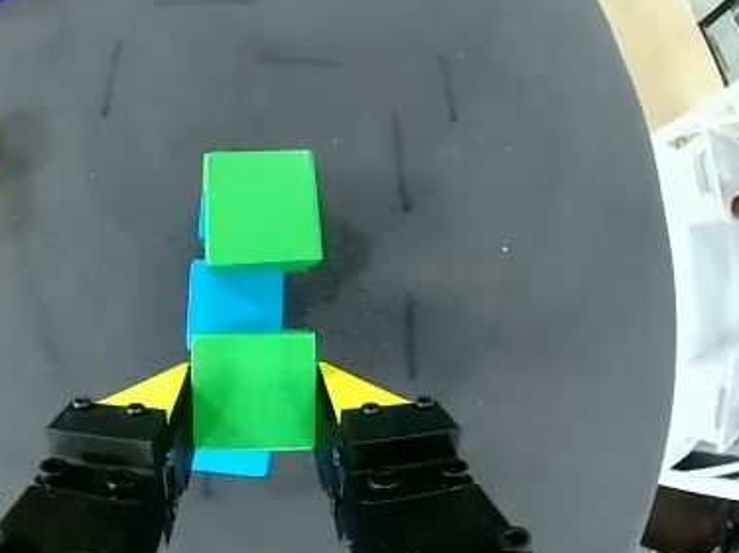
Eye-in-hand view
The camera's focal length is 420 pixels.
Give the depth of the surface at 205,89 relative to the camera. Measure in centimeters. I'd estimate 15.5 cm.
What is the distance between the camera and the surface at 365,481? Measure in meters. Around 0.070 m.
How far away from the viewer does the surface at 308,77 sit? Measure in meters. Looks like 0.168 m.
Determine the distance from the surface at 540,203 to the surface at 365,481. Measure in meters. About 0.167 m, straight-line.
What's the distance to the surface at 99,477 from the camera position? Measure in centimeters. 5.7 cm, roughly.
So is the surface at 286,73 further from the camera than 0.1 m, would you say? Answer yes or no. Yes
